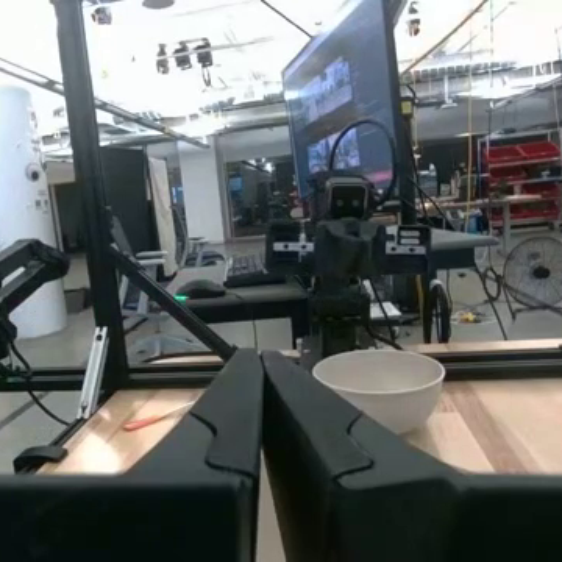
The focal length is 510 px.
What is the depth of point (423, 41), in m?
4.747
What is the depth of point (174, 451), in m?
0.064
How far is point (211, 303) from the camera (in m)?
1.132
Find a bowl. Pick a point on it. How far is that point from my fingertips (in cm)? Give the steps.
Where the fingertips would meet: pixel (260, 370), depth: about 10.9 cm
Bowl: pixel (364, 375), depth: about 64.3 cm
Ahead = object depth - fingertip depth = 64.3 - 10.9 = 53.4 cm
Right of the fingertips: about 18.4 cm
Down from the fingertips: about 9.8 cm
Distance = sqrt(ahead^2 + right^2 + down^2) = sqrt(53.4^2 + 18.4^2 + 9.8^2) = 57.3 cm
